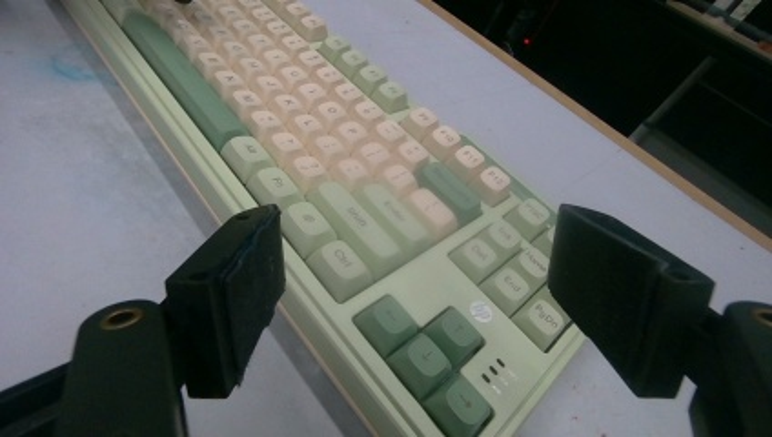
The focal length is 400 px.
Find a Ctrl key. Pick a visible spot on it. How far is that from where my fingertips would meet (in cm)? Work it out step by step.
Where the fingertips would meet: at (416, 241), depth ≈ 11.2 cm
Ctrl key: at (335, 264), depth ≈ 15.3 cm
Forward = object depth − fingertip depth = 15.3 − 11.2 = 4.1 cm
Right of the fingertips ≈ -2.8 cm
Down from the fingertips ≈ 1.1 cm
Distance = √(forward² + right² + down²) = √(4.1² + (-2.8)² + 1.1²) = 5.1 cm
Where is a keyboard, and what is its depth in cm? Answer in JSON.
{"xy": [441, 335], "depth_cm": 14.7}
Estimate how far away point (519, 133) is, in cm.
35.0
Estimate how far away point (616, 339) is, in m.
0.08
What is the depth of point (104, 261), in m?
0.15
